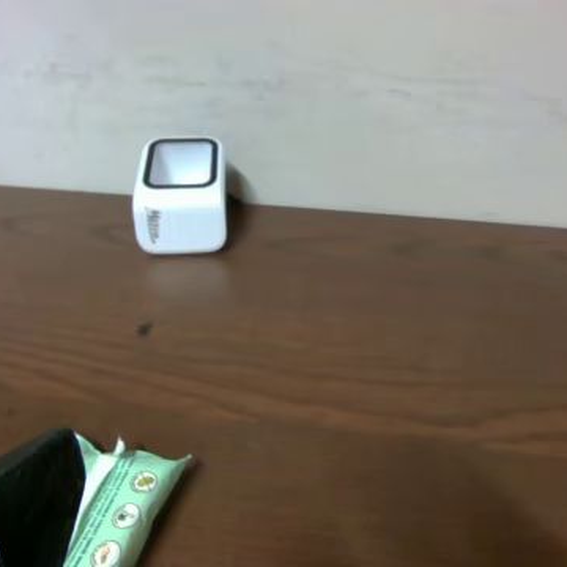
Prompt: Which direction and how far sideways to align the fingertips with the white barcode scanner near (180, 191)? Measure in cm. Roughly is fine.
Response: 15 centimeters left

Prompt: gap between jaw tips and the green packet near (131, 481)? Measure in cm. Roughly is fine.
Response: about 20 centimeters

Prompt: How far must you still advance to be level with the white barcode scanner near (180, 191)? Measure in cm. Roughly is fine.
Response: about 41 centimeters

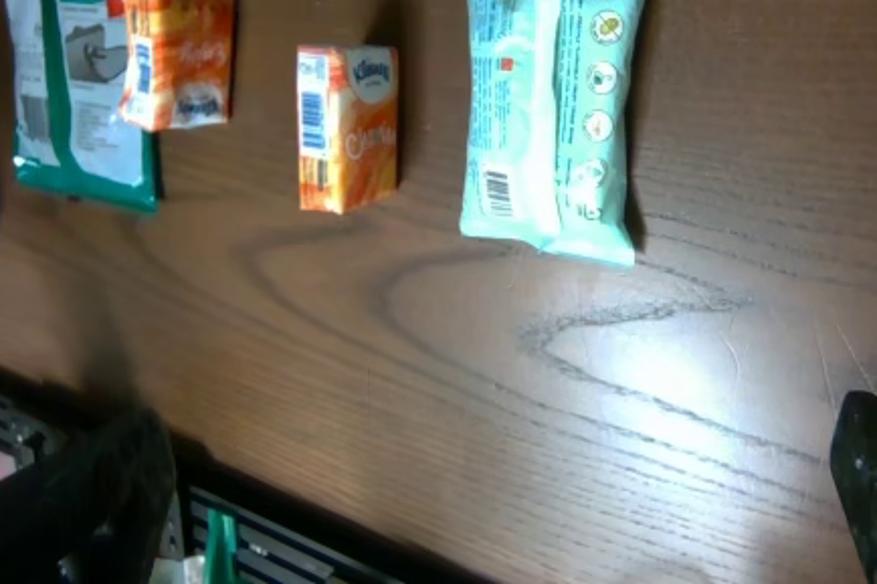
Prompt: gap between jaw tips and the green packet near (556, 5)? Measure in cm. Roughly is fine.
Response: about 20 centimeters

